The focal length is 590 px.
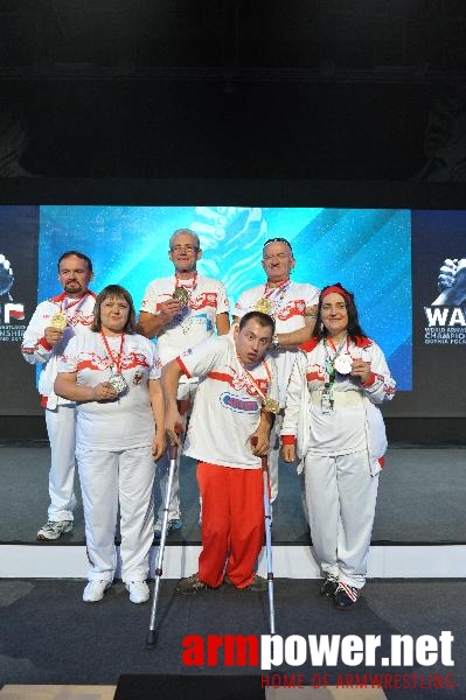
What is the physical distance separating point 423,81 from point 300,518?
5.23m

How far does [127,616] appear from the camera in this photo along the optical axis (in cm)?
279

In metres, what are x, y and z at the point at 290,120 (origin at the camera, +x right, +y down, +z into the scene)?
(0.65, -2.61, 6.67)

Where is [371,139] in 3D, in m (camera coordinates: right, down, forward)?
(1.60, -2.43, 6.76)

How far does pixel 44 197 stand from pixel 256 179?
248 cm

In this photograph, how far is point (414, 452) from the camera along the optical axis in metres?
6.73

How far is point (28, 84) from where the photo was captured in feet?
21.9

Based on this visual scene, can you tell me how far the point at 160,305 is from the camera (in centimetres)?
351

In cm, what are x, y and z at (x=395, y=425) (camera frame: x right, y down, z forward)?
(195, 91, 707)

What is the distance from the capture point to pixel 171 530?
357 centimetres

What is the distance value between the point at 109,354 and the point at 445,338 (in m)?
5.21

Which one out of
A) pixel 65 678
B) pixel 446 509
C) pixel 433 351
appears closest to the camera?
pixel 65 678

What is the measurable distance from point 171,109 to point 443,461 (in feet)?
16.2

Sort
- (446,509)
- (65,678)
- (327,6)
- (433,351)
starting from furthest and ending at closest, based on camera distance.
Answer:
(433,351)
(327,6)
(446,509)
(65,678)

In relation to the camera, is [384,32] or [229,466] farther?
[384,32]

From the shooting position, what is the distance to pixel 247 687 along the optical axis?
1862mm

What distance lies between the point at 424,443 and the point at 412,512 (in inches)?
118

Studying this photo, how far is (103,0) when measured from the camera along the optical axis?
5938mm

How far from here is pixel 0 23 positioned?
20.6ft

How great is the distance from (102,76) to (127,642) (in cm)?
600

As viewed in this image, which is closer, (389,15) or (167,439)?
(167,439)

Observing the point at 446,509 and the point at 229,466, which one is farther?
the point at 446,509

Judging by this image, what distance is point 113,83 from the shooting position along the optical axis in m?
6.67
